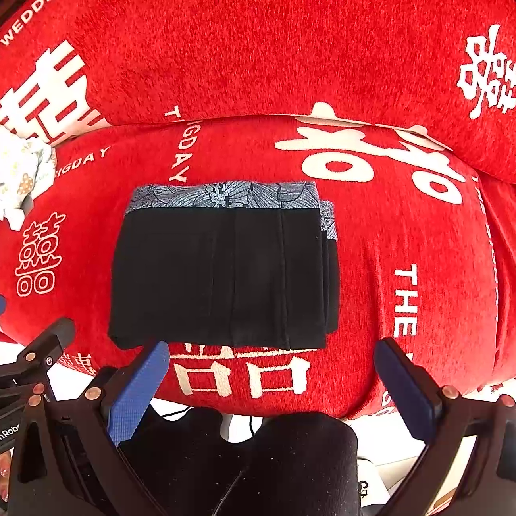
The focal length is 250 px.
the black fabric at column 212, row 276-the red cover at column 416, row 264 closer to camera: black fabric
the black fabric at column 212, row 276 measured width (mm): 157
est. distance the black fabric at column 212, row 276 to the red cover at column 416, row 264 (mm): 293
